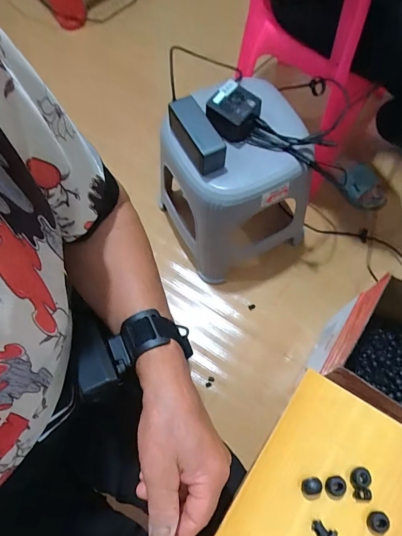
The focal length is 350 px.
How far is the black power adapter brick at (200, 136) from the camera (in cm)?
63.0
